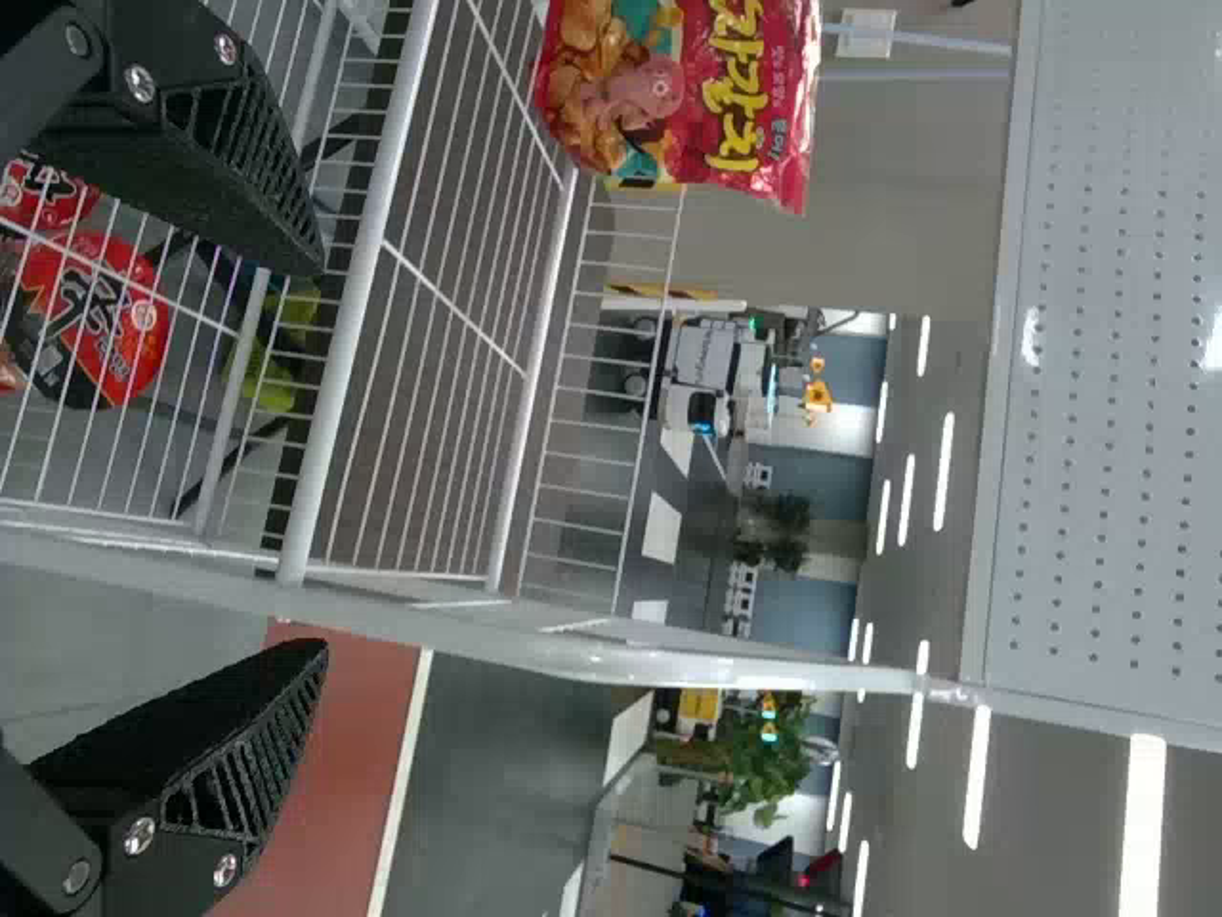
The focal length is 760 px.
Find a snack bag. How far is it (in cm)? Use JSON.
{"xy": [697, 98], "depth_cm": 53.1}
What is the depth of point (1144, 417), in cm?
51.8
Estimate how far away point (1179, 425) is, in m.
0.513
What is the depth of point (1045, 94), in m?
0.570
